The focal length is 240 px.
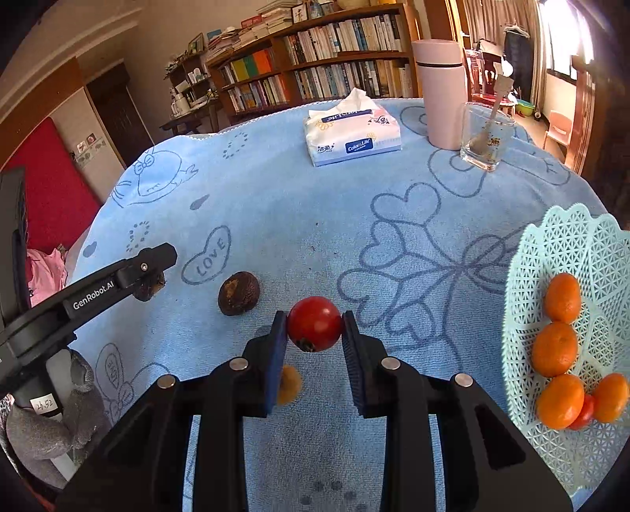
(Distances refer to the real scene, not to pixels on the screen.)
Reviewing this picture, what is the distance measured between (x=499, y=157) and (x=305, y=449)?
0.368 metres

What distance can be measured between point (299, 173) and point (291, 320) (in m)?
0.242

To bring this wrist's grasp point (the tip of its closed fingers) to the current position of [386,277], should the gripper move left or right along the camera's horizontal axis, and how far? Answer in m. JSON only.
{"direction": "right", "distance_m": 0.058}

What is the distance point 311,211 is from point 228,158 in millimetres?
256

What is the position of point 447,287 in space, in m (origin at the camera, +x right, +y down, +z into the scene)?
(0.104, 0.023, 0.165)

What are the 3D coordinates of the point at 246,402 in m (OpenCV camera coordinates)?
(-0.020, 0.043, 0.061)

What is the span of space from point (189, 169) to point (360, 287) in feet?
1.426

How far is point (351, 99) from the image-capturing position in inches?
12.12

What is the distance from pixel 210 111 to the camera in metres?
1.661

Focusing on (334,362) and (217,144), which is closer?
(334,362)

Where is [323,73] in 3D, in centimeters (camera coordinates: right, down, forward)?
(6.7, -107.2, 111.1)

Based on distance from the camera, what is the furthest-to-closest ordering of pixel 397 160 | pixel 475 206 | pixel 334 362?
pixel 397 160, pixel 475 206, pixel 334 362

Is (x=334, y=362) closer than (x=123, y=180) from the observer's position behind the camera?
Yes

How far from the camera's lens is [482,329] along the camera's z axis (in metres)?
0.137

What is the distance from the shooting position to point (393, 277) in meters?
0.185

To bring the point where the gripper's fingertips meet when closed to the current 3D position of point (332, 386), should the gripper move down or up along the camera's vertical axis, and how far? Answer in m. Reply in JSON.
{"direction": "down", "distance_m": 0.049}

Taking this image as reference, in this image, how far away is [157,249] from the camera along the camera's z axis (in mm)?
152

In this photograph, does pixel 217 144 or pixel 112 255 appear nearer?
pixel 112 255

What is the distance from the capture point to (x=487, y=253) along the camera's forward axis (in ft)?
0.565

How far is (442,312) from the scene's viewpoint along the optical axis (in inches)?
6.12

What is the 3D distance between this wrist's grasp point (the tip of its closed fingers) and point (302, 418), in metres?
0.070

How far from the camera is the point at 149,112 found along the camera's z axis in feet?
9.614

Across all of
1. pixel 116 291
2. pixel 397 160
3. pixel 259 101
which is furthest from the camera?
pixel 259 101

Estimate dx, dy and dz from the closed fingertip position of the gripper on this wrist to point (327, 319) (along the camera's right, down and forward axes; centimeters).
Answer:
(0.6, -0.9, -2.1)

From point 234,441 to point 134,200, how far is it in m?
0.468

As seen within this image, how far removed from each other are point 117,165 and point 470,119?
153.41 inches

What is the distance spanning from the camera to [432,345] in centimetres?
14.3
